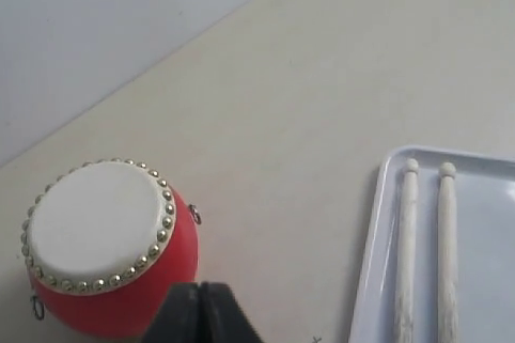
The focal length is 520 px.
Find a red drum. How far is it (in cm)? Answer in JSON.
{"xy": [109, 237], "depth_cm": 39.6}
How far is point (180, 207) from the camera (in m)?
0.43
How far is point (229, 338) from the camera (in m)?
0.09
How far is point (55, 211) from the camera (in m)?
0.42
